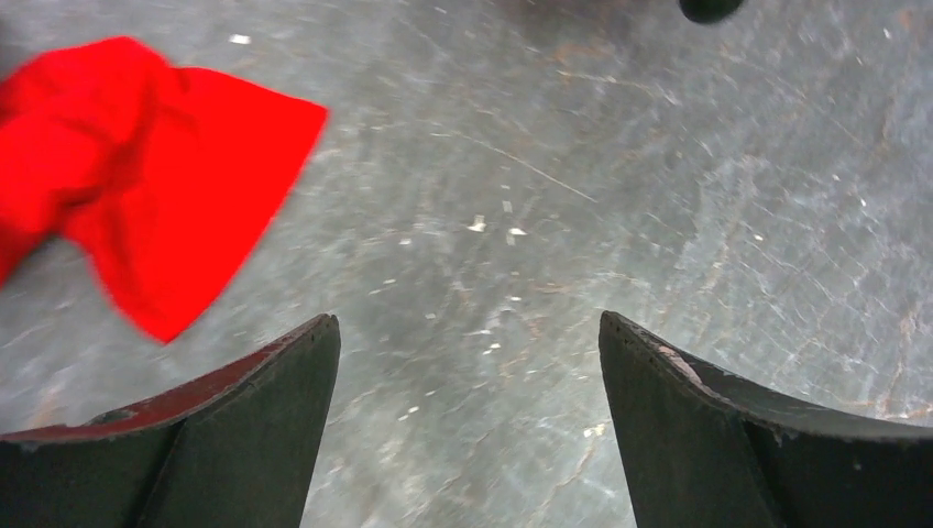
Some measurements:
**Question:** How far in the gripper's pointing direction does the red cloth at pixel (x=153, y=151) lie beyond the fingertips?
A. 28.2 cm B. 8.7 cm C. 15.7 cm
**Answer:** C. 15.7 cm

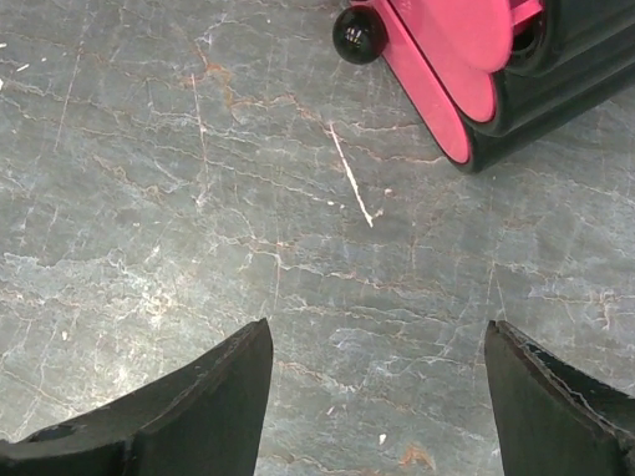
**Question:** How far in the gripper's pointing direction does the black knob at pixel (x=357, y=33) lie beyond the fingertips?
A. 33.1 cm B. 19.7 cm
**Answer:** B. 19.7 cm

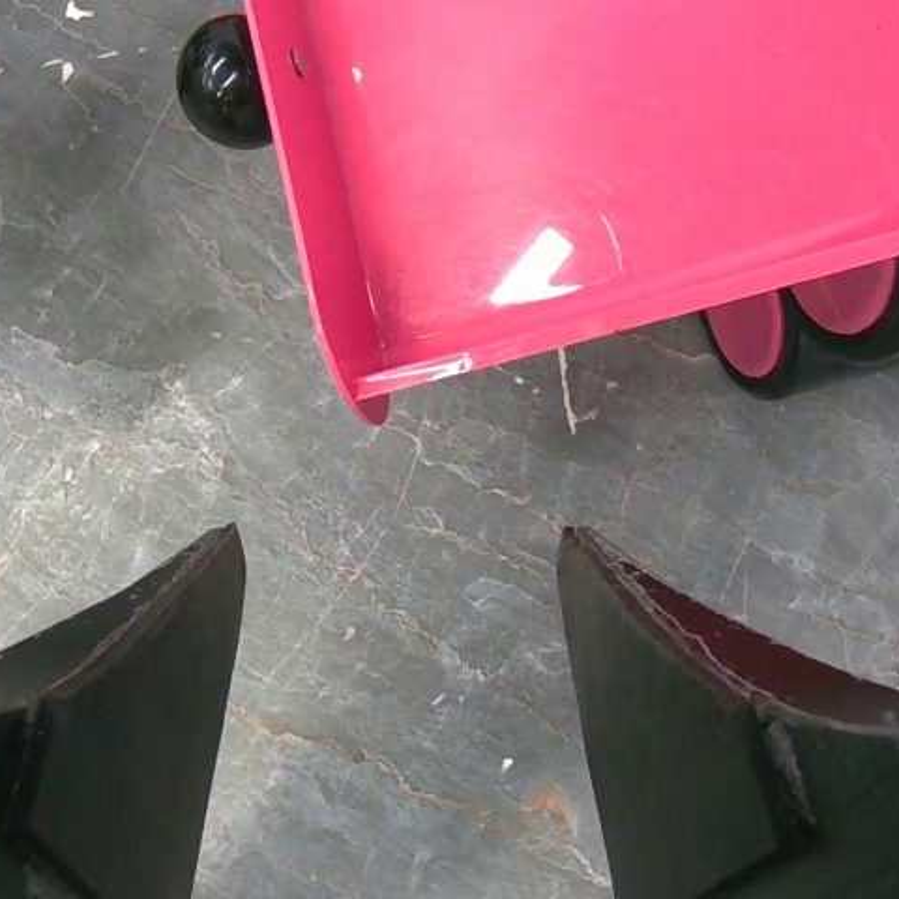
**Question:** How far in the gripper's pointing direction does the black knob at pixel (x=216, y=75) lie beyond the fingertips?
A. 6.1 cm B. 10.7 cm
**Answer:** B. 10.7 cm

